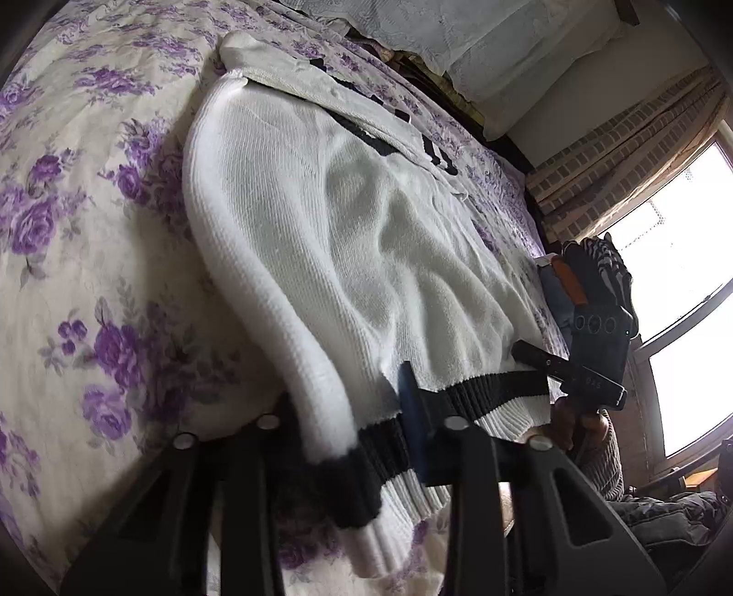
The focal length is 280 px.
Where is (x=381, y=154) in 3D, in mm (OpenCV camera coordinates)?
(18, -143, 248)

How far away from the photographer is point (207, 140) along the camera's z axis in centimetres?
10.9

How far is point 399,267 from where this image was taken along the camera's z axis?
18.1 cm

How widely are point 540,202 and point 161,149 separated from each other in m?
0.975

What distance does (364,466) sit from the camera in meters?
0.068

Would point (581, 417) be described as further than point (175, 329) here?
Yes

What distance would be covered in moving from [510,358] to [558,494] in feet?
0.626

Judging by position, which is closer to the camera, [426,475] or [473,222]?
[426,475]

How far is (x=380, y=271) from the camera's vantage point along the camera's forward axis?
0.167 meters

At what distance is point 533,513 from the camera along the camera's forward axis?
0.043 m

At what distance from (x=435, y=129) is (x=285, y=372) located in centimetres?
60.5

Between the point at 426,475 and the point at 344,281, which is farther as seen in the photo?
the point at 344,281

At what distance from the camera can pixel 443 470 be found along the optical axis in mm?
67

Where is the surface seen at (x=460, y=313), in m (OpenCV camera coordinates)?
(0.069, 0.009, 0.193)

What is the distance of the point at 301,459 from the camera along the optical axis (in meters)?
0.068

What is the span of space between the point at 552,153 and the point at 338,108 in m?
0.995

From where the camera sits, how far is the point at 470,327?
19.4 cm
